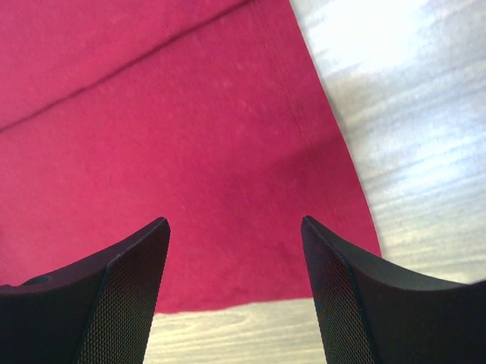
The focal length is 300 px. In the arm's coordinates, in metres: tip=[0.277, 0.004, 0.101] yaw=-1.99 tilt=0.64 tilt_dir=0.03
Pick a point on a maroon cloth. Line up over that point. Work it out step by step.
Maroon cloth: at (211, 134)
Going straight down, the gripper lands at: (271, 178)
Error right in the picture ≈ -0.047 m
Error up in the picture ≈ 0.032 m
Picture right, in the arm's axes = (cos(yaw), sin(yaw)) = (cos(-1.99), sin(-1.99)) = (-0.407, -0.913)
Picture up, in the arm's axes = (-sin(yaw), cos(yaw)) = (0.913, -0.407)
Move = error right · picture right + error up · picture up = -0.047 · (-0.407, -0.913) + 0.032 · (0.913, -0.407) = (0.048, 0.030) m
Goal = tip + move = (0.277, 0.004) + (0.048, 0.030) = (0.325, 0.034) m
Length of the move = √(0.048² + 0.030²) = 0.057 m
Lined up to begin with (within 0.02 m)? 0.057 ≥ 0.02, so no
